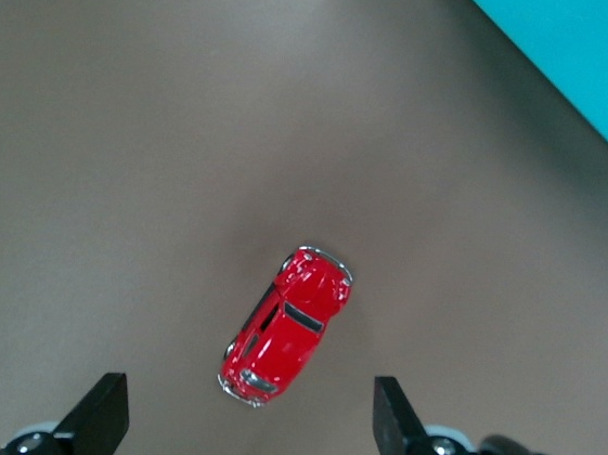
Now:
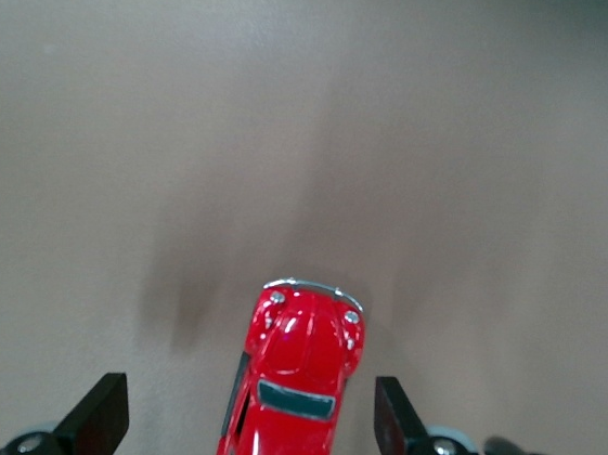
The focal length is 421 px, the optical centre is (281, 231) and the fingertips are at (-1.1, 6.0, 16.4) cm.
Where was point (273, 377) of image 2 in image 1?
[293, 302]
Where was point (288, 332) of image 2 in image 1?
[305, 280]
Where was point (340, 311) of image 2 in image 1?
[340, 277]
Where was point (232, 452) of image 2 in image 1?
[256, 338]
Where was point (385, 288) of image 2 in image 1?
[366, 271]
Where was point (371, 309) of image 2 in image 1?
[356, 281]
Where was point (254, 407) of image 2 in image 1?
[279, 315]
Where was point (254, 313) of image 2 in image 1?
[286, 262]
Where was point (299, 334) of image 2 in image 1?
[314, 283]
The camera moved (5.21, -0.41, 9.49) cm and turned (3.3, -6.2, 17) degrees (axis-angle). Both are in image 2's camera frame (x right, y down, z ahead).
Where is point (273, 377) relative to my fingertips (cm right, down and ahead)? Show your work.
Match in image 1: (293, 302)
Lens distortion: small
With the camera's turn undone = (293, 302) rotated by (-3.3, 6.2, -17) degrees = (363, 314)
Disparity in x = 363 - 273 = 90 px
Pixels from centre = 363 - 281 = 82 px
Depth = (focal length · move right - pixels from centre · move ahead) / disparity = (421 · 5.21 - 82 · 9.49) / 90 = (2193.41 - 778.18) / 90 = 1415.23 / 90 = 15.7 cm
Right of the camera = (x - centre x) · depth / focal length = (273 - 281) · 15.7 / 421 = -0.3 cm
Down from the camera = (y - centre y) · depth / focal length = (377 - 231) · 15.7 / 421 = 5.4 cm
From the fingertips = (right, down, depth) - fingertips = (-0.3, 5.4, 15.7) - (-1.1, 6.0, 16.4) = (0.8, -0.6, -0.7) cm
Between the fingers? yes
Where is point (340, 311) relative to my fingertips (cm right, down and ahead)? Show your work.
Match in image 1: (340, 277)
Lens distortion: small
With the camera's turn undone = (340, 277) rotated by (-3.3, 6.2, -17) degrees = (402, 276)
Disparity in x = 402 - 340 = 62 px
Pixels from centre = 402 - 281 = 121 px
Depth = (focal length · move right - pixels from centre · move ahead) / disparity = (421 · 5.21 - 121 · 9.49) / 62 = (2193.41 - 1148.29) / 62 = 1045.12 / 62 = 16.9 cm
Right of the camera = (x - centre x) · depth / focal length = (340 - 281) · 16.9 / 421 = 2.4 cm
Down from the camera = (y - centre y) · depth / focal length = (311 - 231) · 16.9 / 421 = 3.2 cm
From the fingertips = (right, down, depth) - fingertips = (2.4, 3.2, 16.9) - (-1.1, 6.0, 16.4) = (3.5, -2.8, 0.5) cm
Between the fingers? no
